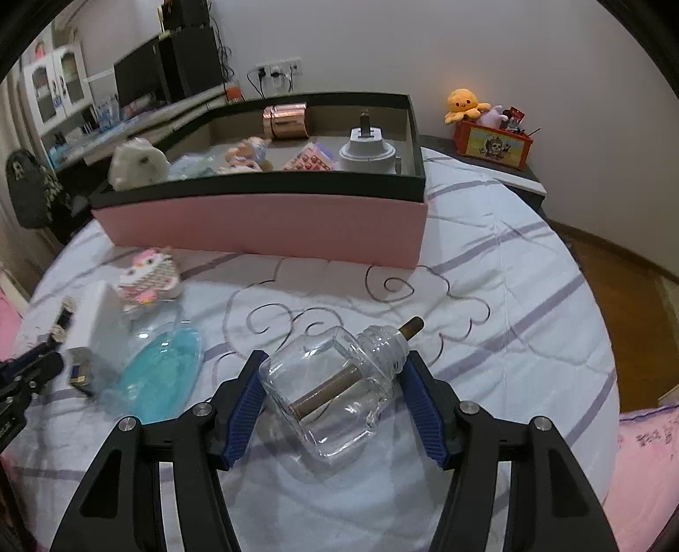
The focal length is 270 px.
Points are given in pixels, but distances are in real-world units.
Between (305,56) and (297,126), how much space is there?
1.055 metres

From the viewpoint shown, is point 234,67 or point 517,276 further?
point 234,67

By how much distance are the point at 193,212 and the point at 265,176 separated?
60 mm

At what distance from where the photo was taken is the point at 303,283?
14.6cm

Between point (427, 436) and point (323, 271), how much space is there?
0.102 metres

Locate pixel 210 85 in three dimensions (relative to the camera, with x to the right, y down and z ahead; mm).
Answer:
(-587, -894, 922)

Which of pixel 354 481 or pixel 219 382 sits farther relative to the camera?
pixel 219 382

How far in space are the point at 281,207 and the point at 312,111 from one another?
0.222 m

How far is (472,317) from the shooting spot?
124 millimetres

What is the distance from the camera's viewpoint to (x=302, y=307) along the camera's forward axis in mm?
136

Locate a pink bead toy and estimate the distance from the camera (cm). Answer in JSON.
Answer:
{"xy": [149, 274], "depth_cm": 13.1}

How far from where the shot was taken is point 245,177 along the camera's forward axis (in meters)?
0.126

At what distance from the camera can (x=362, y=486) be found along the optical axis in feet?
0.256

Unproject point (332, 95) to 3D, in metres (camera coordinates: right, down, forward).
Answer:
(-0.007, -0.215, 0.270)

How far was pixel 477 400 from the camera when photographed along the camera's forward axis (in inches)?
3.79

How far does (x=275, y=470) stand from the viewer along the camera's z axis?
8.3cm

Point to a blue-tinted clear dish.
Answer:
(163,370)

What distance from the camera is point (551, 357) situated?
0.338 ft

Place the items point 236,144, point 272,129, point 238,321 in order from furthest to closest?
point 236,144
point 272,129
point 238,321

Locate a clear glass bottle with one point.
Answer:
[334,387]
